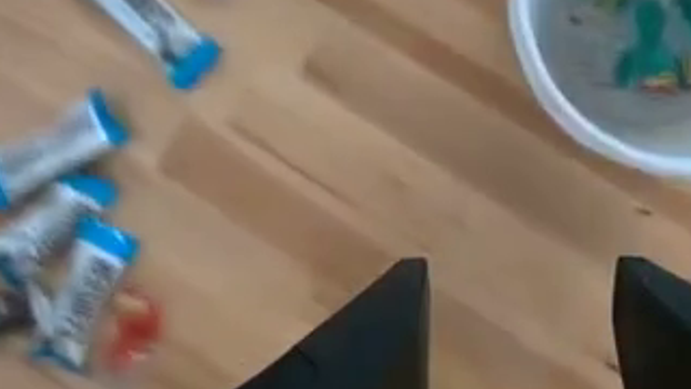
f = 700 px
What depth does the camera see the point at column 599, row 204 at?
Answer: about 37.7 centimeters
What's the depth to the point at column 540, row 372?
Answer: about 39.2 centimeters
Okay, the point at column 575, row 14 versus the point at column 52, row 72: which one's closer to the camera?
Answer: the point at column 575, row 14
